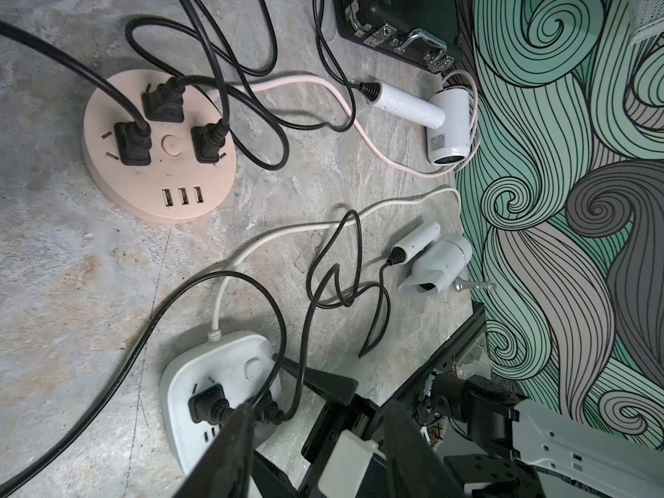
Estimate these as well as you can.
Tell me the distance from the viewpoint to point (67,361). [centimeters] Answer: 18.6 cm
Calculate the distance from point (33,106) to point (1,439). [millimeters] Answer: 205 mm
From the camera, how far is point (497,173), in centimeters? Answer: 64.9 cm
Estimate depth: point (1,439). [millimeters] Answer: 162 mm
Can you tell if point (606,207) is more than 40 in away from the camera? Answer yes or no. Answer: No
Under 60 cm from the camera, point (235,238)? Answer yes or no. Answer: Yes
